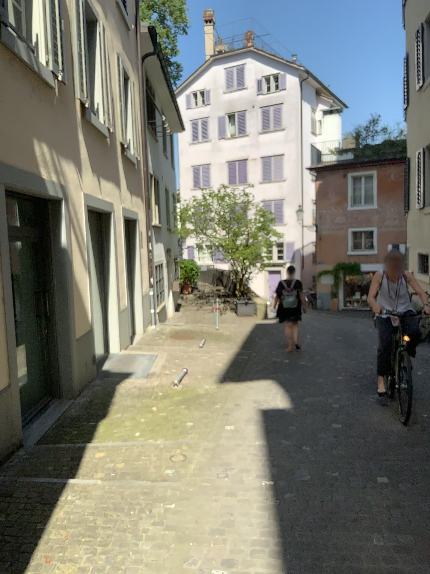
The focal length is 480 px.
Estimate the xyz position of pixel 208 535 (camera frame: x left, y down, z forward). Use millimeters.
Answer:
(43, 1399, 2699)

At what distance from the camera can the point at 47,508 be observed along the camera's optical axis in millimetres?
2994

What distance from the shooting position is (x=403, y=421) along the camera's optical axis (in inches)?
183

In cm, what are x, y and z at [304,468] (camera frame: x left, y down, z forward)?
(-66, 136, 359)

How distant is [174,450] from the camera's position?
4.11 m

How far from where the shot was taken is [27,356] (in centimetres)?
480

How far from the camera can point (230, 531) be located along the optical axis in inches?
108

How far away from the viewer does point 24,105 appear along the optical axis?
4715mm

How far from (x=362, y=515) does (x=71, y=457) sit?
235cm

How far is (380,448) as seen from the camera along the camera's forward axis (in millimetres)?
3973

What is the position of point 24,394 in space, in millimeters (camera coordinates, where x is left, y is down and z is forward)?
(1883, 1075, 4754)

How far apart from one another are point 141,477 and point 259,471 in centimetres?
88

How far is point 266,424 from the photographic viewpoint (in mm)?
4734

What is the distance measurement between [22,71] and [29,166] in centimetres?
91

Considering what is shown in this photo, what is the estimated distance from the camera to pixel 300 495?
124 inches
